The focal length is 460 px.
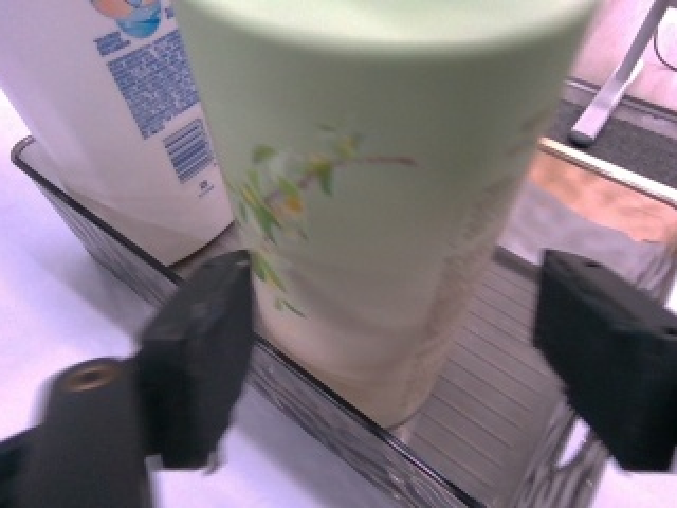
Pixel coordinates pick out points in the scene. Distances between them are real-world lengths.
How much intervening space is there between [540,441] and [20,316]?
26.9 cm

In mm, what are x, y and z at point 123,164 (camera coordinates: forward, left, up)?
(201, 92, 39)

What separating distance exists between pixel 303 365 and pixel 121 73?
130 millimetres

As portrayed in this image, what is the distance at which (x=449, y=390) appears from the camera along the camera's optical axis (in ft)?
0.72

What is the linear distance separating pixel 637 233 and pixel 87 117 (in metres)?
0.24

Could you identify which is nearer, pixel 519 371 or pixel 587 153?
pixel 519 371

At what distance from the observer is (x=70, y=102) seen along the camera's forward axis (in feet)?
0.56

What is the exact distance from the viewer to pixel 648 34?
129.2cm

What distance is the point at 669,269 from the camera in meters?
0.17

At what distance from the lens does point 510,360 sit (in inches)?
8.98

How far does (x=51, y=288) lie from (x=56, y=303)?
0.01 metres

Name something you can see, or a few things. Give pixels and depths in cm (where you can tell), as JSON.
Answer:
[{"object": "green bottle", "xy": [373, 202]}, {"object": "white bottle", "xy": [100, 117], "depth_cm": 18.2}, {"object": "tray", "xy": [635, 223], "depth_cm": 20.6}]

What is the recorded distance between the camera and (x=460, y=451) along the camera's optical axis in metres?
0.20

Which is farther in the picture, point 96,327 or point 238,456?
point 96,327

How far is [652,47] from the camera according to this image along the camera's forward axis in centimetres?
155.7

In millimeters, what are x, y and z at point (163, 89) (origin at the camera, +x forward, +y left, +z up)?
(194, 73, 69)

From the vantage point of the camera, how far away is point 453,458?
0.20 metres
